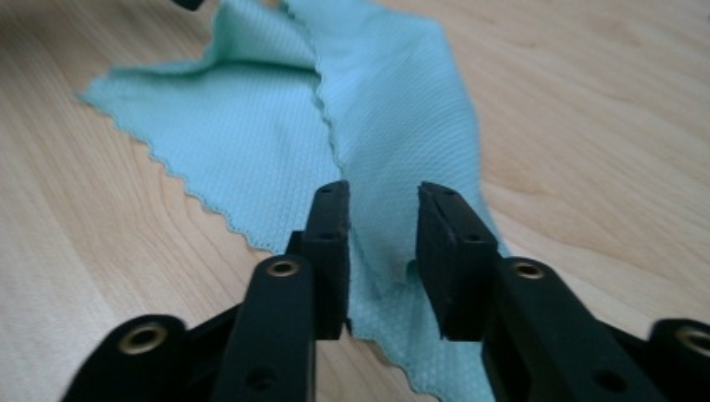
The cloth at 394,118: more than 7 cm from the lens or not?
yes

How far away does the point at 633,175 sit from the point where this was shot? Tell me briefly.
18.5 cm.

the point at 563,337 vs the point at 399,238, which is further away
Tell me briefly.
The point at 399,238 is the farther one.

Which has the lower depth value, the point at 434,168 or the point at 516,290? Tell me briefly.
The point at 516,290 is the nearer one.

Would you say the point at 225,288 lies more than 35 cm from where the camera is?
no

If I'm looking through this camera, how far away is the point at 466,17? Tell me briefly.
Estimated at 24.8 cm.

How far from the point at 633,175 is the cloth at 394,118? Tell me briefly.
About 12.9 cm, straight-line.

